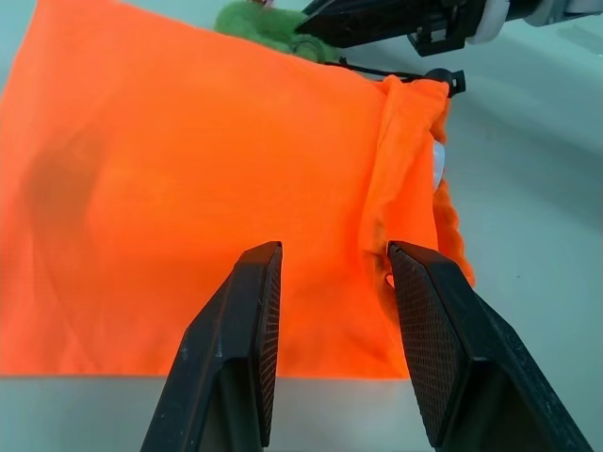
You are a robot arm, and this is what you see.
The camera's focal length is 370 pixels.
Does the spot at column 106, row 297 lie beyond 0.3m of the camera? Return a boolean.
False
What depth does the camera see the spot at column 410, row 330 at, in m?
That's 0.086m.
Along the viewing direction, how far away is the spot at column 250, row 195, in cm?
Its depth is about 12.1cm.
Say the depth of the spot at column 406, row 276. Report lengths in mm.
I'd estimate 90mm.
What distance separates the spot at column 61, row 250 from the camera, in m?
Roughly 0.112m.
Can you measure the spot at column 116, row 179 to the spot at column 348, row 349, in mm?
It comes to 95mm.
